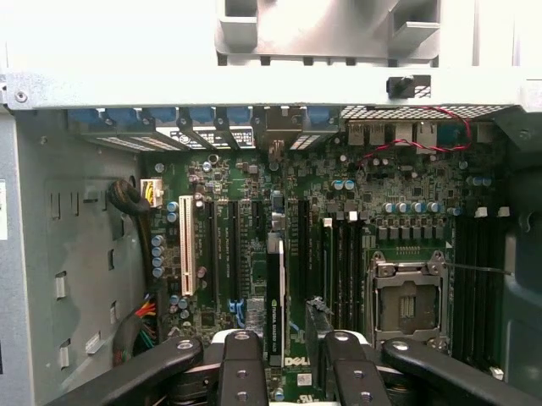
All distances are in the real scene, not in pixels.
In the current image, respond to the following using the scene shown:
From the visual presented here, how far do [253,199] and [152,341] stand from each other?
146 millimetres

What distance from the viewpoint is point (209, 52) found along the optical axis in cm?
30.4

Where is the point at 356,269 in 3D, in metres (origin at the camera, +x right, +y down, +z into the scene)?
(0.077, 0.056, 0.298)

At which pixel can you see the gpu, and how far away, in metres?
(277, 288), 0.224 metres

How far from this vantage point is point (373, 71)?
0.471ft

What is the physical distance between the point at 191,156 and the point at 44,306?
0.16 metres

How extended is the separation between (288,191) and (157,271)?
0.441 feet

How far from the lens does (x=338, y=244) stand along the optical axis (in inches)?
11.68

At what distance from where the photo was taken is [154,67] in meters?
0.14

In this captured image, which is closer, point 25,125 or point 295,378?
point 25,125

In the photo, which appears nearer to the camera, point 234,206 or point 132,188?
point 132,188

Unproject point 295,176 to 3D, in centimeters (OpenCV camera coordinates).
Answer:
(2.2, -2.7, 29.6)

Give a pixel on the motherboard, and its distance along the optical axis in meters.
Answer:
[407, 182], 0.298 meters

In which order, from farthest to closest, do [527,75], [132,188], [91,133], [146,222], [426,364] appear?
[146,222] > [132,188] > [91,133] > [527,75] > [426,364]

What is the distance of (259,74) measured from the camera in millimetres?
142

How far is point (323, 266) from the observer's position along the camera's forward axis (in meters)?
0.30

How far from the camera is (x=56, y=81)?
14.1cm

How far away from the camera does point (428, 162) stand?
297 millimetres
